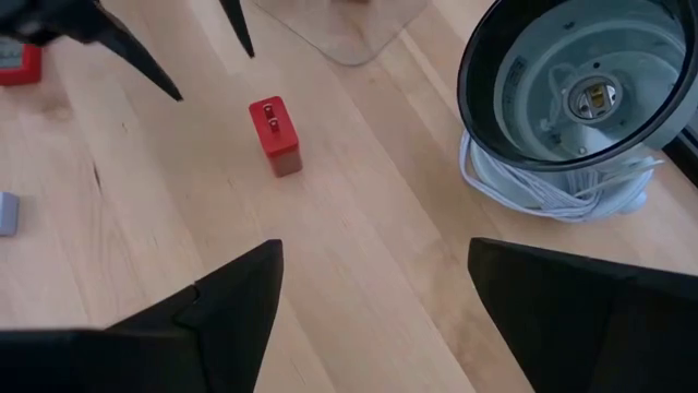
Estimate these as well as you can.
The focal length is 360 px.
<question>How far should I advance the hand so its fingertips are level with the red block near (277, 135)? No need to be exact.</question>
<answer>The red block near (277, 135): 18 cm.</answer>
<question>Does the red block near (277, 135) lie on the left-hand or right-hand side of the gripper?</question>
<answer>For the red block near (277, 135), it's left.</answer>
